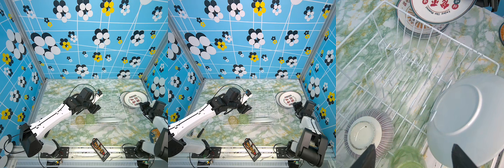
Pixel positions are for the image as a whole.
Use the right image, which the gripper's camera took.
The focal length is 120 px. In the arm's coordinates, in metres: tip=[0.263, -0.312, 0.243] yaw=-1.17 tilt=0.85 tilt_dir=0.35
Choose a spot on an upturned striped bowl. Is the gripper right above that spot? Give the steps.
Upturned striped bowl: at (369, 133)
Going straight down, the gripper lands at: (406, 139)
Gap right in the image ~ -0.077 m
Gap up in the image ~ 0.014 m
Image right, in the arm's axes = (cos(yaw), sin(yaw)) = (cos(-1.17), sin(-1.17)) = (0.390, -0.921)
Image up, in the arm's axes = (-sin(yaw), cos(yaw)) = (0.921, 0.390)
Move = gap right * image right + gap up * image up = -0.077 * (0.390, -0.921) + 0.014 * (0.921, 0.390) = (-0.017, 0.076) m
New position = tip + move = (0.263, -0.312) + (-0.017, 0.076) = (0.246, -0.236) m
Length of the move = sqrt((-0.017)**2 + 0.076**2) = 0.078 m
Lined up (within 0.02 m)? 0.078 >= 0.02, so no
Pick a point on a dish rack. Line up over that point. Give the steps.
Dish rack: at (392, 74)
Going straight down, the gripper lands at: (406, 139)
Gap right in the image ~ -0.047 m
Gap up in the image ~ 0.177 m
Image right, in the arm's axes = (cos(yaw), sin(yaw)) = (cos(-1.17), sin(-1.17)) = (0.390, -0.921)
Image up, in the arm's axes = (-sin(yaw), cos(yaw)) = (0.921, 0.390)
Move = gap right * image right + gap up * image up = -0.047 * (0.390, -0.921) + 0.177 * (0.921, 0.390) = (0.145, 0.112) m
New position = tip + move = (0.263, -0.312) + (0.145, 0.112) = (0.408, -0.200) m
Length of the move = sqrt(0.145**2 + 0.112**2) = 0.183 m
Lined up to begin with (within 0.02 m)? 0.183 >= 0.02, so no
